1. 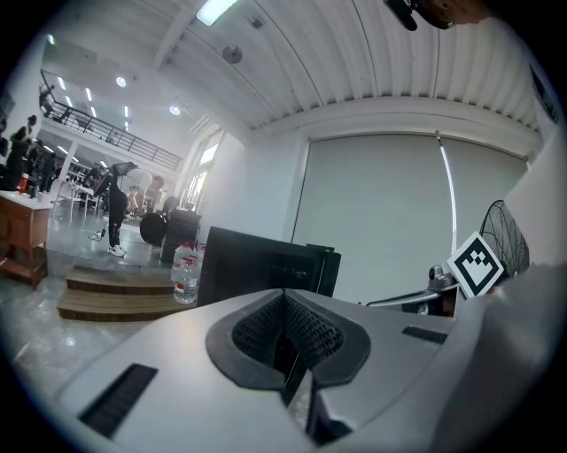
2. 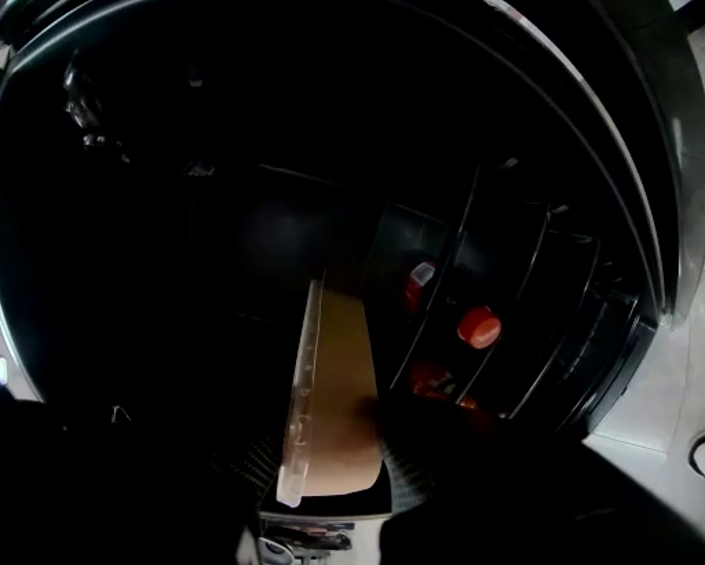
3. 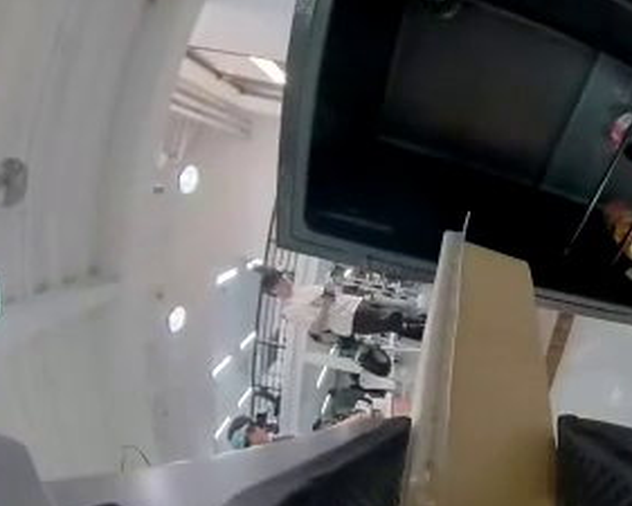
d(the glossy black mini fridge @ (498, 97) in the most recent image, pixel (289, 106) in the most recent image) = 43.2 cm.
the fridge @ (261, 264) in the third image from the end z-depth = 41.0 cm.
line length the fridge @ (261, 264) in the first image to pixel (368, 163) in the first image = 191.6 cm.
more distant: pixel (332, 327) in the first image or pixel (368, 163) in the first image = Pixel (368, 163) in the first image.
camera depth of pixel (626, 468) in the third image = 4.6 cm.
